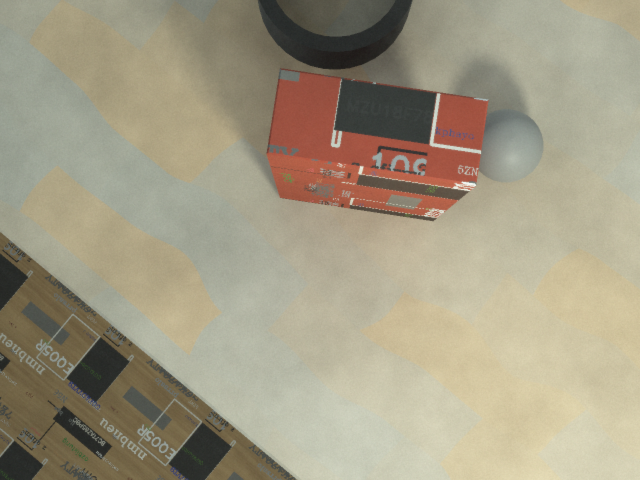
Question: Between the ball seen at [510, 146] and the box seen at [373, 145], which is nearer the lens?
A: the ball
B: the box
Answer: B

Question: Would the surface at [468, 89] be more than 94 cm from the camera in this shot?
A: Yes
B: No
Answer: B

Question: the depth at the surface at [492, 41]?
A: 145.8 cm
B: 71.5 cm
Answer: B

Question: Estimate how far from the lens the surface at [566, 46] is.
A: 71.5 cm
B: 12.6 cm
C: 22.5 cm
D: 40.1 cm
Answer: A

